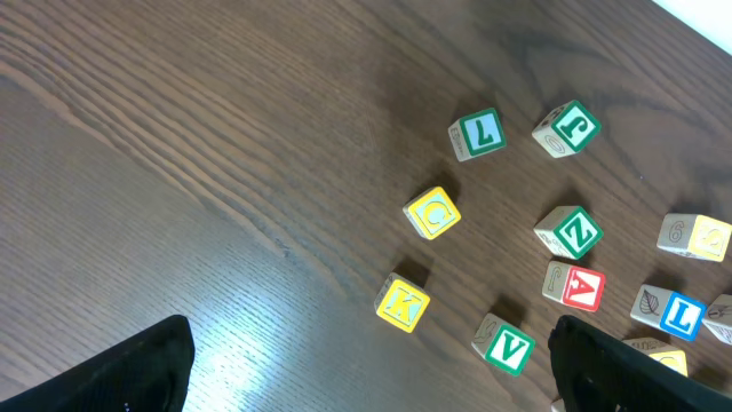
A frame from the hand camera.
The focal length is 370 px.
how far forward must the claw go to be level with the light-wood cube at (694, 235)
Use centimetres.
17.2
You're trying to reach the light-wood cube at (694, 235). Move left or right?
right
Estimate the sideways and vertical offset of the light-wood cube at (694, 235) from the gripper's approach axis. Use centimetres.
right by 25.0 / down by 7.1
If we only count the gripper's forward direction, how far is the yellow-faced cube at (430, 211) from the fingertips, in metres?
0.171
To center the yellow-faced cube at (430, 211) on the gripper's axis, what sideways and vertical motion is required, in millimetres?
right by 46 / down by 50
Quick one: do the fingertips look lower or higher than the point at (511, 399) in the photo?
higher
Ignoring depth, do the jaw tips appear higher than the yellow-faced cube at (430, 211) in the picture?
no
